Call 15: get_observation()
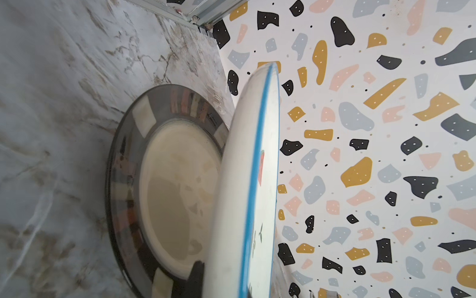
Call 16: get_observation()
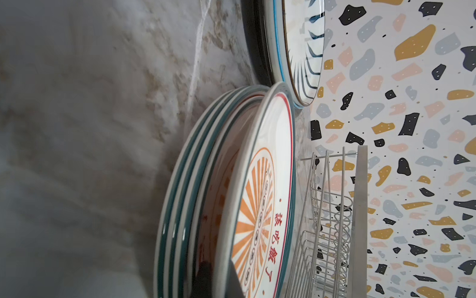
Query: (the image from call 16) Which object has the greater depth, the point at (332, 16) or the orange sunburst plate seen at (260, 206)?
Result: the point at (332, 16)
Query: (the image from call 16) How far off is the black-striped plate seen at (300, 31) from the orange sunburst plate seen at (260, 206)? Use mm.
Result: about 239 mm
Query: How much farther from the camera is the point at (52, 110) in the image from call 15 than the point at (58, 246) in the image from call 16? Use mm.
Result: 57 mm
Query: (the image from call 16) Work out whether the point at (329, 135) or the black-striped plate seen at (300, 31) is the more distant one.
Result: the point at (329, 135)
